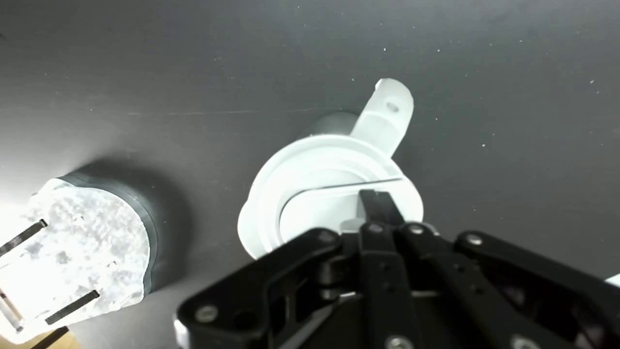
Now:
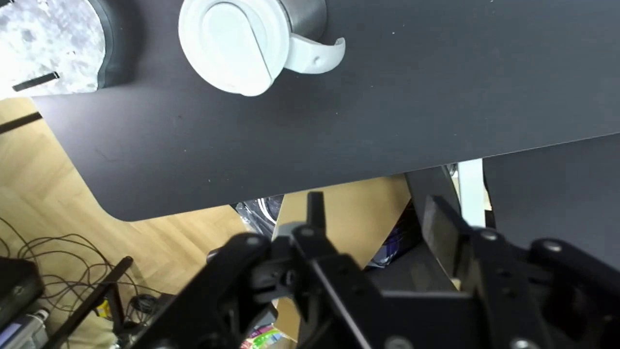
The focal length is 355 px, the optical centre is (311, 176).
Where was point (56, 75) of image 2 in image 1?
[95, 294]
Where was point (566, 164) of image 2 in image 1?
out of view
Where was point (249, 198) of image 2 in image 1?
out of view
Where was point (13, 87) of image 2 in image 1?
[47, 320]
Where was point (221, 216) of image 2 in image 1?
out of view
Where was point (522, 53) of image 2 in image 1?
out of view
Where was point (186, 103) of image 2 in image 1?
hidden
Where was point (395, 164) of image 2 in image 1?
hidden
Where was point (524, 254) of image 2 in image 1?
on the gripper
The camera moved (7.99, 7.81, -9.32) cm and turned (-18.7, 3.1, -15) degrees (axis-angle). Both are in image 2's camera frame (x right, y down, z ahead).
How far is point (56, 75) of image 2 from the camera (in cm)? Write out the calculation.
Same point in image 1: (95, 294)
Lens distortion: small
With the camera's turn undone = (95, 294) rotated by (18.7, -3.1, 15) degrees = (66, 115)
Disparity in y = 115 - 75 = 40 px
Pixels from centre = 115 - 176 = -61 px
Depth = (focal length * move down - pixels from centre * move ahead) / disparity = (355 * 7.81 - (-61) * (-9.32)) / 40 = (2772.55 - 568.52) / 40 = 2204.03 / 40 = 55.1 cm
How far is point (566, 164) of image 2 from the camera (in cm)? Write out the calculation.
Same point in image 1: out of view, so can't triangulate
Depth by eye: about 65.0 cm
